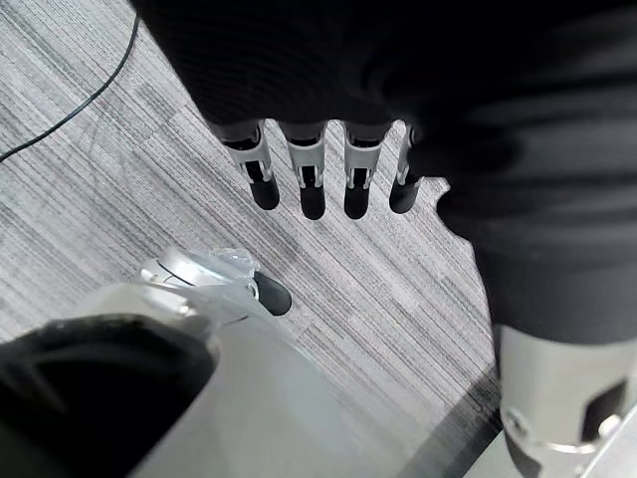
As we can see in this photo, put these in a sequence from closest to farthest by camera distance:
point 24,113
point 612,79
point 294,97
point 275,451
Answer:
point 612,79 → point 294,97 → point 275,451 → point 24,113

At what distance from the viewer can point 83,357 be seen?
9.4 centimetres

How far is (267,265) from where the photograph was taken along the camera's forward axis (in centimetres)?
57.2

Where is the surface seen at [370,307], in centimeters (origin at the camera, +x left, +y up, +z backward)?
(-8.9, -9.9, -61.1)

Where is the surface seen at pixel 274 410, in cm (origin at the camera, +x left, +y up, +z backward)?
(2.7, -8.1, -16.4)

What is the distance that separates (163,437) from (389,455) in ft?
2.226

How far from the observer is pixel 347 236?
592mm

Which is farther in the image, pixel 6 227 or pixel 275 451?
pixel 6 227

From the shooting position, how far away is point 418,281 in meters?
0.623

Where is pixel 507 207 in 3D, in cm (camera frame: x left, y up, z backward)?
(-3.0, 0.8, -5.2)

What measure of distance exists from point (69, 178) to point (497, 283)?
64.2 centimetres

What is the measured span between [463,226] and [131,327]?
0.125 meters

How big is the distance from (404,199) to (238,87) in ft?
0.429

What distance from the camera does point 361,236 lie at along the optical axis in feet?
1.956

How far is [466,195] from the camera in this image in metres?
0.058

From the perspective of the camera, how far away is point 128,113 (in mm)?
510

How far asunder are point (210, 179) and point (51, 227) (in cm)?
26.2

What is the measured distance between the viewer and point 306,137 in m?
0.133

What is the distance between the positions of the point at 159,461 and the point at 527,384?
98 millimetres

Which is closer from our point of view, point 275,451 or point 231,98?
point 231,98

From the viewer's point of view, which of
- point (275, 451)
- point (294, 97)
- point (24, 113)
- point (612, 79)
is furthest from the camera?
point (24, 113)

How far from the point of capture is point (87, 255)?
51.8cm

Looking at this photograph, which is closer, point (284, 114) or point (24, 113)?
point (284, 114)
